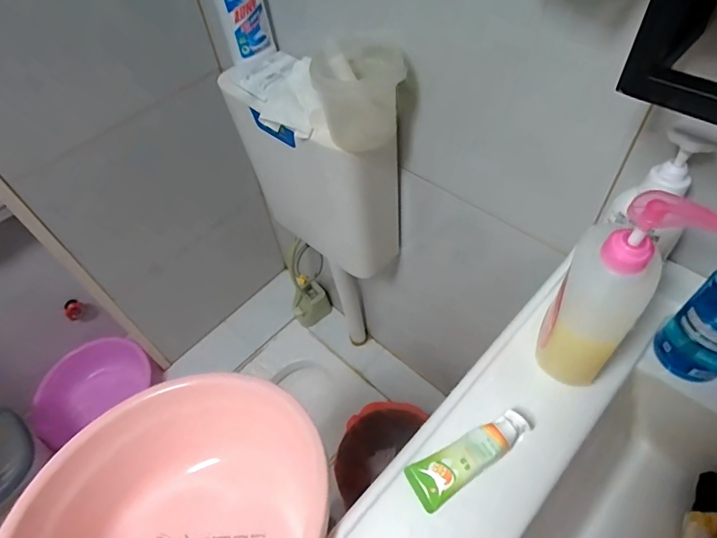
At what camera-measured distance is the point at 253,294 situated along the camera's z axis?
5.492 ft

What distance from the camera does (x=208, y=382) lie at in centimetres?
59.5

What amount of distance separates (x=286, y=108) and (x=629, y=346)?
583 mm

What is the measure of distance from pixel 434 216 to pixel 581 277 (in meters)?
1.105

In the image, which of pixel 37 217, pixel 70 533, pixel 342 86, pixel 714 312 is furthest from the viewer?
pixel 37 217

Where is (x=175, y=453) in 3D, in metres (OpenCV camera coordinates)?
(-0.229, 0.230, 0.576)

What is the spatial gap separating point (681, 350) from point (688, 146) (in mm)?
223

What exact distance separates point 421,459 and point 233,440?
0.850ft

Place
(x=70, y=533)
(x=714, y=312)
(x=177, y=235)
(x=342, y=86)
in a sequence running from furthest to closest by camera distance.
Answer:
1. (x=177, y=235)
2. (x=342, y=86)
3. (x=70, y=533)
4. (x=714, y=312)

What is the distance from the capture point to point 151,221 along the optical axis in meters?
1.386

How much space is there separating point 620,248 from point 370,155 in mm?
413

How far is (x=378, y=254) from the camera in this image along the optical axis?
960 millimetres

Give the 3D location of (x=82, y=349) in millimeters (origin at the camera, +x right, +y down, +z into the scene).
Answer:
(-871, 252, 1453)

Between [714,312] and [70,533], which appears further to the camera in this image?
[70,533]

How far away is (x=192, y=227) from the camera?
149.4 cm

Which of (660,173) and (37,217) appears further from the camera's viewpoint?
(37,217)

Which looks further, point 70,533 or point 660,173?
point 70,533

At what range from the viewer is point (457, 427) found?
0.484m

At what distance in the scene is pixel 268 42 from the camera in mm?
822

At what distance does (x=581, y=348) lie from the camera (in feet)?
1.379

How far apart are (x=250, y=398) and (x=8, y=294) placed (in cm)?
101.1

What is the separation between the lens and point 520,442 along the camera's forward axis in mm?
472

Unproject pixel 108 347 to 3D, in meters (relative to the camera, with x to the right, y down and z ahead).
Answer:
(-0.811, 0.256, 1.496)
